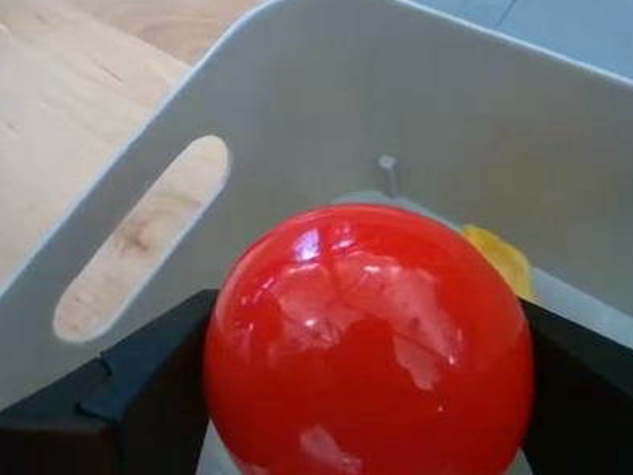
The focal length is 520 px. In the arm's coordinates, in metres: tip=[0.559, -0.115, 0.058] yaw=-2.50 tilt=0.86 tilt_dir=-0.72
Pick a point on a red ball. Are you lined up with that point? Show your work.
Red ball: at (367, 356)
Going straight down, the gripper lands at: (361, 319)
Error right in the image ≈ 0.006 m
Error up in the image ≈ -0.017 m
Image right, in the arm's axes = (cos(yaw), sin(yaw)) = (cos(-2.50), sin(-2.50)) = (-0.801, -0.598)
Image up, in the arm's axes = (-sin(yaw), cos(yaw)) = (0.598, -0.801)
Move = error right × image right + error up × image up = 0.006 × (-0.801, -0.598) + (-0.017) × (0.598, -0.801) = (-0.015, 0.010) m
New position = tip + move = (0.559, -0.115) + (-0.015, 0.010) = (0.544, -0.105) m
Length of the move = √((-0.015)² + 0.010²) = 0.018 m
Lined up (within 0.02 m)? 0.018 < 0.02, so yes
